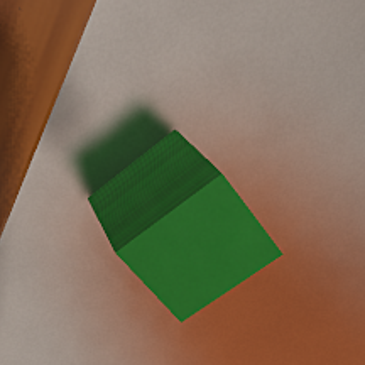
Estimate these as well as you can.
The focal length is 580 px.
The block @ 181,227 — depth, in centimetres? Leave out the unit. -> 13.6
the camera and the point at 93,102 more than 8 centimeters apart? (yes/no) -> yes
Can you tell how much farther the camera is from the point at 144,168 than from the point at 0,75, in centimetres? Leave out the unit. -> 4.3
